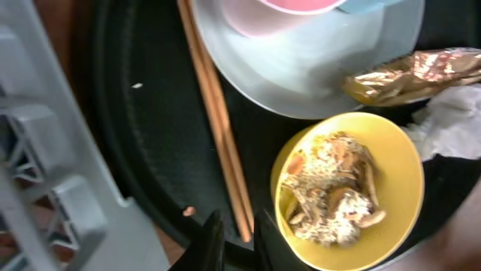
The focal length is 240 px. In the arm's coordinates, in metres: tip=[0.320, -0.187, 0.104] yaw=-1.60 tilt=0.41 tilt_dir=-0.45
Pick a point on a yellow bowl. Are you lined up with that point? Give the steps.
Yellow bowl: pixel (409, 173)
Where the gripper would land: (216, 164)
Gap right in the image ≈ 0.151 m
Gap up in the image ≈ -0.004 m
Image right, in the arm's axes = (cos(yaw), sin(yaw)) = (cos(-1.60), sin(-1.60)) = (-0.029, -1.000)
Image up, in the arm's axes = (-sin(yaw), cos(yaw)) = (1.000, -0.029)
Move = gap right · image right + gap up · image up = 0.151 · (-0.029, -1.000) + (-0.004) · (1.000, -0.029) = (-0.008, -0.151) m
New position = tip + move = (0.320, -0.187) + (-0.008, -0.151) = (0.312, -0.338) m
Length of the move = √((-0.008)² + (-0.151)²) = 0.151 m
Lined up (within 0.02 m)? 0.151 ≥ 0.02, so no
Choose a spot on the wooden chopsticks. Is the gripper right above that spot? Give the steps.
Wooden chopsticks: pixel (214, 113)
Where the gripper would land: (216, 164)
Gap right in the image ≈ -0.002 m
Gap up in the image ≈ 0.043 m
Image right, in the arm's axes = (cos(yaw), sin(yaw)) = (cos(-1.60), sin(-1.60)) = (-0.029, -1.000)
Image up, in the arm's axes = (-sin(yaw), cos(yaw)) = (1.000, -0.029)
Move = gap right · image right + gap up · image up = -0.002 · (-0.029, -1.000) + 0.043 · (1.000, -0.029) = (0.043, 0.001) m
New position = tip + move = (0.320, -0.187) + (0.043, 0.001) = (0.363, -0.186) m
Length of the move = √(0.043² + 0.001²) = 0.043 m
Lined up (within 0.02 m)? 0.043 ≥ 0.02, so no
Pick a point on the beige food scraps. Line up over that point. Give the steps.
Beige food scraps: pixel (331, 196)
Where the gripper would land: (216, 164)
Gap right in the image ≈ 0.097 m
Gap up in the image ≈ -0.027 m
Image right, in the arm's axes = (cos(yaw), sin(yaw)) = (cos(-1.60), sin(-1.60)) = (-0.029, -1.000)
Image up, in the arm's axes = (-sin(yaw), cos(yaw)) = (1.000, -0.029)
Move = gap right · image right + gap up · image up = 0.097 · (-0.029, -1.000) + (-0.027) · (1.000, -0.029) = (-0.030, -0.096) m
New position = tip + move = (0.320, -0.187) + (-0.030, -0.096) = (0.290, -0.283) m
Length of the move = √((-0.030)² + (-0.096)²) = 0.101 m
Lined up before the move (within 0.02 m)? 0.101 ≥ 0.02, so no
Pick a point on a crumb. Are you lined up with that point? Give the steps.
Crumb: pixel (189, 211)
Where the gripper would land: (216, 164)
Gap right in the image ≈ -0.023 m
Gap up in the image ≈ -0.039 m
Image right, in the arm's axes = (cos(yaw), sin(yaw)) = (cos(-1.60), sin(-1.60)) = (-0.029, -1.000)
Image up, in the arm's axes = (-sin(yaw), cos(yaw)) = (1.000, -0.029)
Move = gap right · image right + gap up · image up = -0.023 · (-0.029, -1.000) + (-0.039) · (1.000, -0.029) = (-0.038, 0.024) m
New position = tip + move = (0.320, -0.187) + (-0.038, 0.024) = (0.282, -0.163) m
Length of the move = √((-0.038)² + 0.024²) = 0.045 m
Lined up (within 0.02 m)? 0.045 ≥ 0.02, so no
